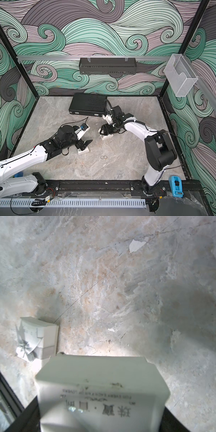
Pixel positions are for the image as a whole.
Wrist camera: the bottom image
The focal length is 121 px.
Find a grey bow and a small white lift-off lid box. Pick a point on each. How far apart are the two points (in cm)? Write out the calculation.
Grey bow: at (26, 348), depth ≈ 21.5 cm
Small white lift-off lid box: at (100, 375), depth ≈ 7.0 cm
Difference in the image plane ≈ 12.4 cm
Depth difference = 21.5 - 7.0 = 14.5 cm
Total distance = √(difference in the image plane² + depth difference²) = √(12.4² + 14.5²) = 19.1 cm
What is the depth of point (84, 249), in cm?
20.0
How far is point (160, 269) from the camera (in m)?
0.151
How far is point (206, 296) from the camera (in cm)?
13.3
